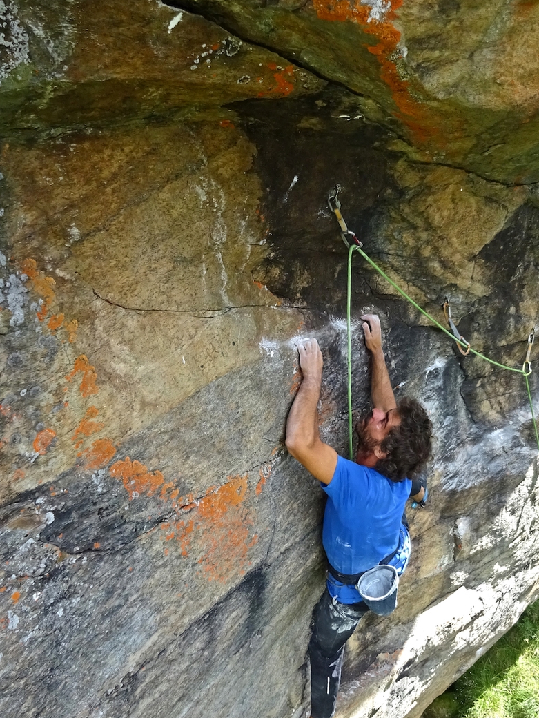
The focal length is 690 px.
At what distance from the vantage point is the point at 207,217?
8.82 ft

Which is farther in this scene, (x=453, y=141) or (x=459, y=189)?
(x=459, y=189)

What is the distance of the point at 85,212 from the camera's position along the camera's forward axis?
238 cm

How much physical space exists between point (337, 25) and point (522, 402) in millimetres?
2931

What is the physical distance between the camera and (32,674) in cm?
251

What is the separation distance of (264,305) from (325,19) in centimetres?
123

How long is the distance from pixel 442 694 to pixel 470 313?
13.1 feet

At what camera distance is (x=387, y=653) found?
14.4ft

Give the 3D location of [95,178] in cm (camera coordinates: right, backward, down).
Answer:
(-58, -238, -61)

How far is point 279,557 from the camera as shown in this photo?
333 cm

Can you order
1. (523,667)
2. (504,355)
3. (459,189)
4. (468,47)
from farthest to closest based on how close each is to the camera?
(523,667) → (504,355) → (459,189) → (468,47)

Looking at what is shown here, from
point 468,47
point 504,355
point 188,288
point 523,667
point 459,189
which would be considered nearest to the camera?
point 468,47

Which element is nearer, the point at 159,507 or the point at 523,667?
the point at 159,507

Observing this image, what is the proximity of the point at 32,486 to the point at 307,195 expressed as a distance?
154cm

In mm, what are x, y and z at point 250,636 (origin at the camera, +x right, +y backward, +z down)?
(-82, -3384, 1328)

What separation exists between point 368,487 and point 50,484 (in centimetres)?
135

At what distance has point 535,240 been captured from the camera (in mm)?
3713

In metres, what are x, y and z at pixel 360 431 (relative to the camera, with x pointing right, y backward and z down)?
(0.45, -3.40, 0.35)

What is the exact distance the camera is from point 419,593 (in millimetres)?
4437

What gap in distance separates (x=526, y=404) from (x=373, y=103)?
2.52m

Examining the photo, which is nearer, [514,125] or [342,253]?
[514,125]

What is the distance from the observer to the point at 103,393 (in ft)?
8.35

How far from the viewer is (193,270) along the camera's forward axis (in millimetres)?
2700
